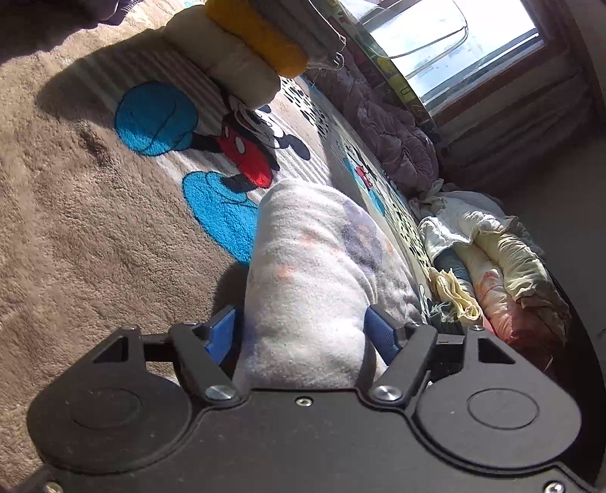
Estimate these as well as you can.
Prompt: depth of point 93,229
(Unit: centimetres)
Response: 11.8 cm

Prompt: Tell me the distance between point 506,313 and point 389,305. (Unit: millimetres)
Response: 751 mm

